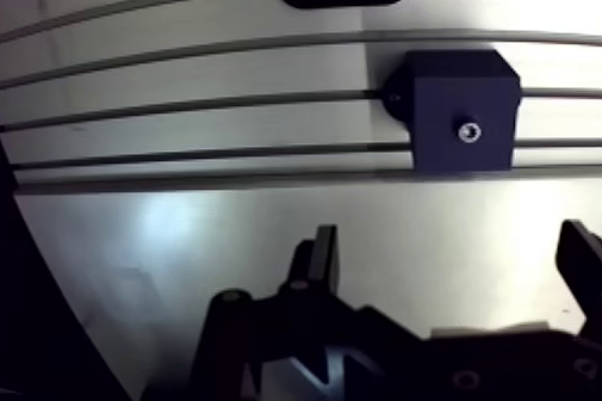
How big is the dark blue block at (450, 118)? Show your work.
True size ≈ 9.5 cm
Endpoints: (450, 50), (450, 172)
Size in the image = 172 − 50 = 122 px
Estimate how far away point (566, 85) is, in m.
0.370
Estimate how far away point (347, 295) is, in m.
0.495
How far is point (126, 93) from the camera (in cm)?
37.7
